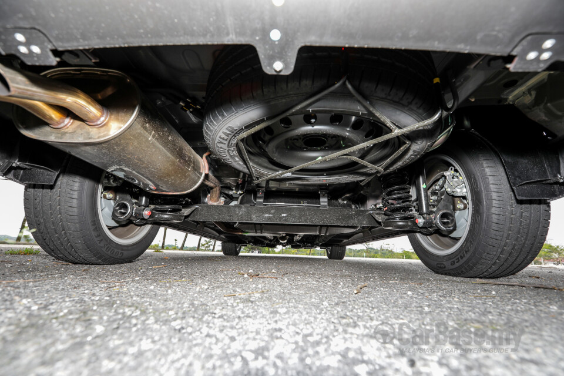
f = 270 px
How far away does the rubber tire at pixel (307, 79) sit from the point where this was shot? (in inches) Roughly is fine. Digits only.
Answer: 25
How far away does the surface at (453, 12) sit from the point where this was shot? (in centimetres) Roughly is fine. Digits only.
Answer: 47
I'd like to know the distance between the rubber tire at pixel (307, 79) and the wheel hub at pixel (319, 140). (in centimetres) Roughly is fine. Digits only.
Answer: 34
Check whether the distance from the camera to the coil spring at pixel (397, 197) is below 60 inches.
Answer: Yes
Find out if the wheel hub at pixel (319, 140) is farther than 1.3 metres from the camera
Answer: No
